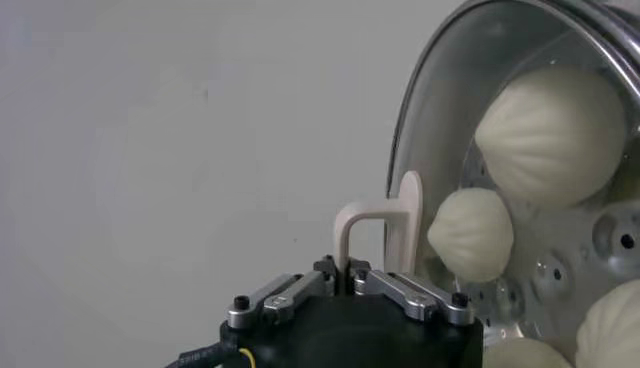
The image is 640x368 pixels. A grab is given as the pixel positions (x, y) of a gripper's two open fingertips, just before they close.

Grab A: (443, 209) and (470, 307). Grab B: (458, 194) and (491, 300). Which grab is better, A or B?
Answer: B

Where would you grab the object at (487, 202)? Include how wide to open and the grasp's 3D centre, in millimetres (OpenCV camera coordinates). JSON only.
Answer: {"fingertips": [[468, 189], [514, 272]], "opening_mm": 77, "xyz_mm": [128, 28, 248]}

